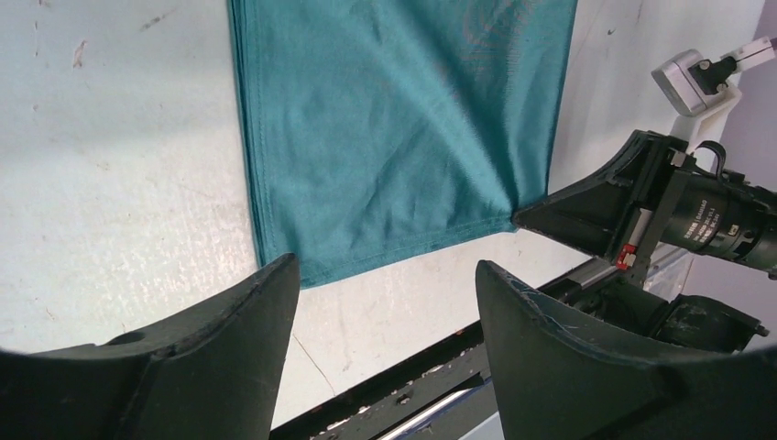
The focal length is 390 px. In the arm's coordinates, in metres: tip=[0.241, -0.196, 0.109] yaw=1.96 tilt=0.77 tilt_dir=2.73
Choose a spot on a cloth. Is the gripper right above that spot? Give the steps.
Cloth: at (400, 91)
Where the gripper would land: (287, 200)
Offset right in the picture ≈ 0.079 m
Offset up in the picture ≈ 0.057 m
Picture right, in the arm's axes = (cos(yaw), sin(yaw)) = (cos(1.96), sin(1.96)) = (-0.379, 0.925)
Picture up, in the arm's axes = (-sin(yaw), cos(yaw)) = (-0.925, -0.379)
Move = offset right × picture right + offset up × picture up = 0.079 × (-0.379, 0.925) + 0.057 × (-0.925, -0.379) = (-0.083, 0.051) m
New position = tip + move = (0.241, -0.196) + (-0.083, 0.051) = (0.158, -0.145) m
Distance to move = √((-0.083)² + 0.051²) = 0.097 m
Lined up (within 0.02 m)? 0.097 ≥ 0.02, so no
